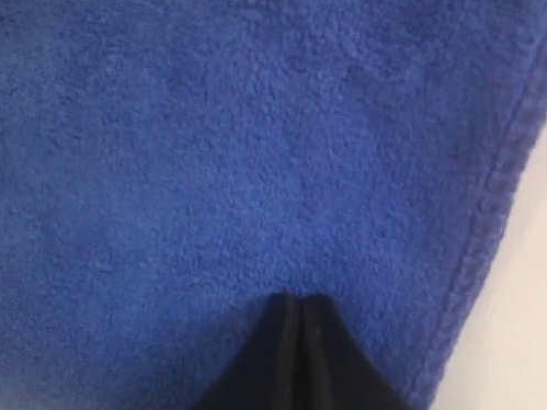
Prompt: Depth of the spot at (512,375) from the viewer? I need it in cm. Tell me briefly.
Response: Maybe 12.0 cm.

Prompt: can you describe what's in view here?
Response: a blue, fuzzy cloth that looks like a towel fills most of the view, with a stitched hem running along its right side. a pale surface shows past that edge, and the dark gripper fingers poke in at the bottom.

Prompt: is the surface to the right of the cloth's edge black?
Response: no, it's pale, close to white.

Prompt: Quick one: depth of the spot at (112,212)? I need it in cm. Tell me briefly.
Response: About 12.5 cm from the camera.

Prompt: depth of the spot at (295,292)
I need it in cm. Tell me briefly.
Response: It's about 11.7 cm away.

Prompt: How far away does the towel at pixel (223,118) sit from the point where this was shot? I need it in cm. Tell me briefly.
Response: It's roughly 11.3 cm from the lens.

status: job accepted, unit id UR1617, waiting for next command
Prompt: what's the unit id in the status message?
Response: the unit id is UR1617.

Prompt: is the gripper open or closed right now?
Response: it looks closed, with the two fingertips right next to each other.

